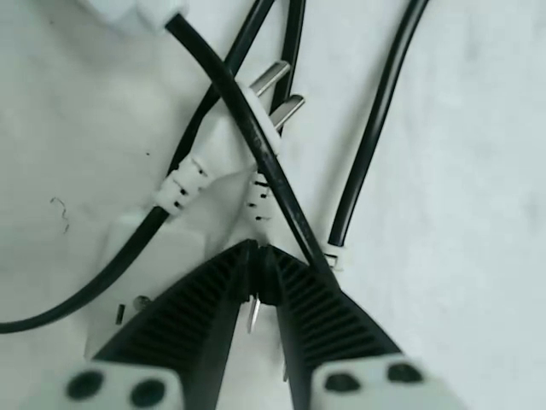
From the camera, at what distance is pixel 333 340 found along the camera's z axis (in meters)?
0.087

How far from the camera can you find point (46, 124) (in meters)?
0.120

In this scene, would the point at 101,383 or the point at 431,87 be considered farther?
the point at 431,87

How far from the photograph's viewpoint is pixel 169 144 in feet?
0.404

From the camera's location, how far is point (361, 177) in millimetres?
122

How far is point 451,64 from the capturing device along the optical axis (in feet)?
0.399

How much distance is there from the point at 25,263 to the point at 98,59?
0.235ft

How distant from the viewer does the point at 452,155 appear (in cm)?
12.7

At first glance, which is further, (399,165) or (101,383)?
(399,165)

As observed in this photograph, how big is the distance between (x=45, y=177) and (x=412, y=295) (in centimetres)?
12.9

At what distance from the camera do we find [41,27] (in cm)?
11.4

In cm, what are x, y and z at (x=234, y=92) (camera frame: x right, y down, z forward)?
(-1.2, -2.9, 10.0)

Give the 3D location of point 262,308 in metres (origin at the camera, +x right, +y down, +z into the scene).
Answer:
(-0.007, 0.036, 0.135)

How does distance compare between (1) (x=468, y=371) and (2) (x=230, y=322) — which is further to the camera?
(1) (x=468, y=371)

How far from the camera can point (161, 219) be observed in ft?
0.381

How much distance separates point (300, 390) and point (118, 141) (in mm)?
91

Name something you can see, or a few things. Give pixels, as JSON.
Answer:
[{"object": "cable", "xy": [294, 214]}]

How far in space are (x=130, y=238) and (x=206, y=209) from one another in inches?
1.00
